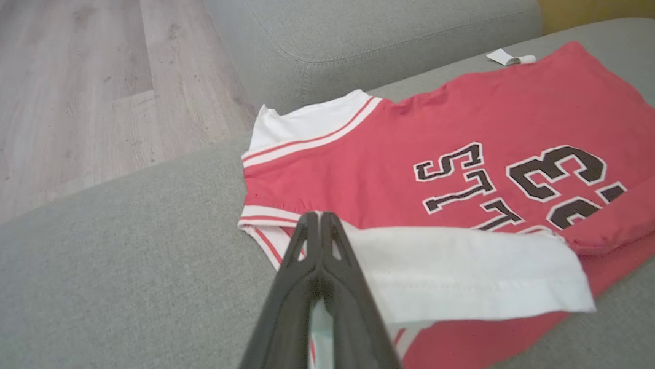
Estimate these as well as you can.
> The spot at pixel (195, 299) is how far from the spot at pixel (503, 157), in cm? Roughly is fine. Spell it out.
Twenty-eight centimetres
> From the camera's point of view, is the spot at pixel (195, 299) more than 45 centimetres away? (Y/N)
N
> The spot at pixel (503, 157) nearer to the lens than the spot at pixel (410, 60)? (Y/N)
Y
